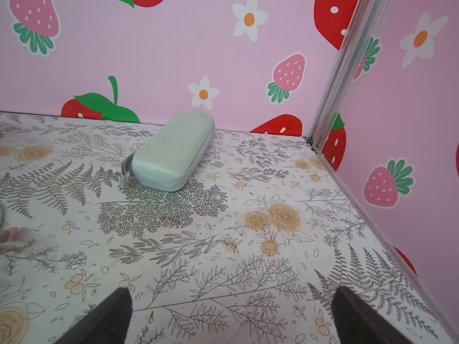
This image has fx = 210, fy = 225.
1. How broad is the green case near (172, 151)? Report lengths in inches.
Roughly 3.2 inches
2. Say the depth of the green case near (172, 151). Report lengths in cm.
Roughly 28.0 centimetres
